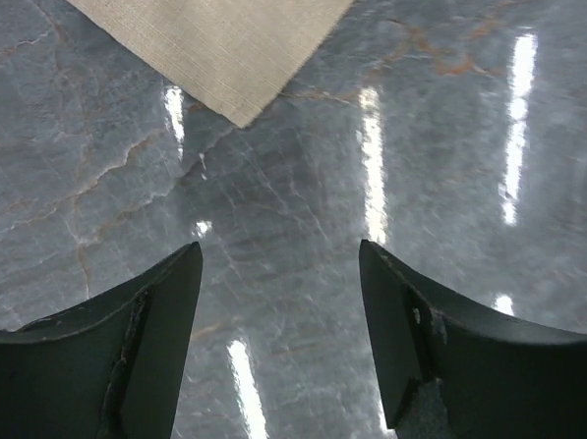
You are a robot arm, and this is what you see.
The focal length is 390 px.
Q: Relative to my fingertips, how far to the side is the beige napkin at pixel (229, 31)? Use cm.
A: I need to move sideways to line up with the beige napkin, and the move is 1.9 centimeters to the left.
Q: From the fingertips, how far forward (along the gripper axis) is the beige napkin? Use cm.
A: The fingertips would draw even with the beige napkin after a forward move of 6.7 centimeters.
